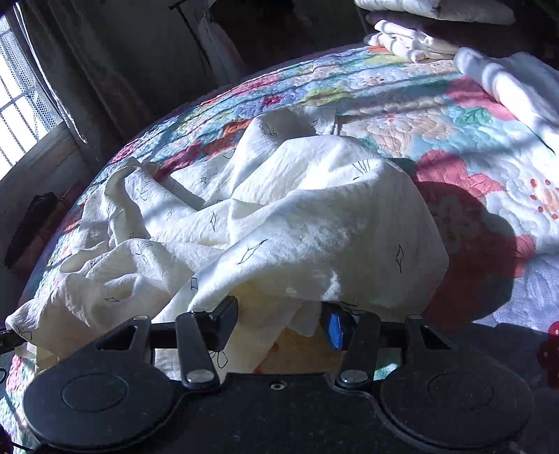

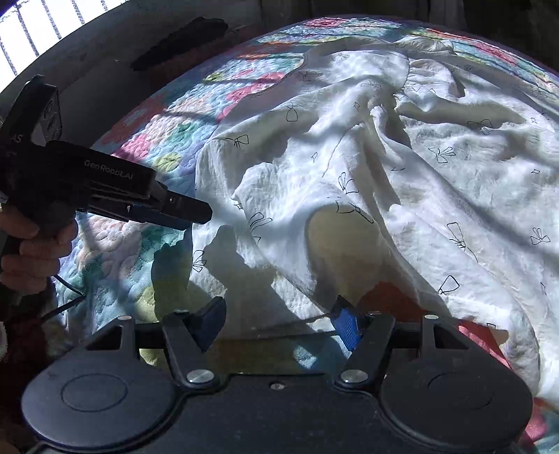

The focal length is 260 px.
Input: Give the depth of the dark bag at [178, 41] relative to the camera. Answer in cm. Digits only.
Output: 56.3
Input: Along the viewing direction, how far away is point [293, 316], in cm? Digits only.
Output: 16.4
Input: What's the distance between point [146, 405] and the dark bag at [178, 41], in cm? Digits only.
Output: 86.4
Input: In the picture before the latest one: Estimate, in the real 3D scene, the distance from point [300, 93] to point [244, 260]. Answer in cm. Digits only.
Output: 45.7
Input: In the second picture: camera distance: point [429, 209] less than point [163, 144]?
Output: Yes
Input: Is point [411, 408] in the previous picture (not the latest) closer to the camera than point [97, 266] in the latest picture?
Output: Yes
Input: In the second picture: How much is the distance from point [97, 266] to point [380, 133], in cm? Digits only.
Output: 33.5
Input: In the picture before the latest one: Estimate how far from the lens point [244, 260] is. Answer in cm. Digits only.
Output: 11.4
